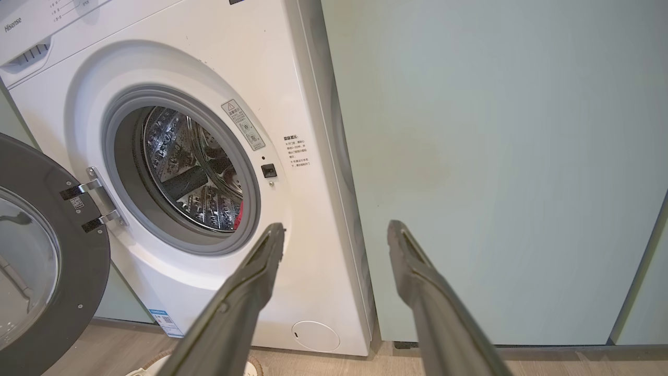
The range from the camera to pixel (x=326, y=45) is 0.32 metres.
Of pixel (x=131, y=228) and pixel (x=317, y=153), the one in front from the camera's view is pixel (x=317, y=153).
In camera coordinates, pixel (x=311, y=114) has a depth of 0.35 metres.
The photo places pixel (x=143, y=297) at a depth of 0.66 metres.
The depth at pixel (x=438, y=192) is 0.37 metres.
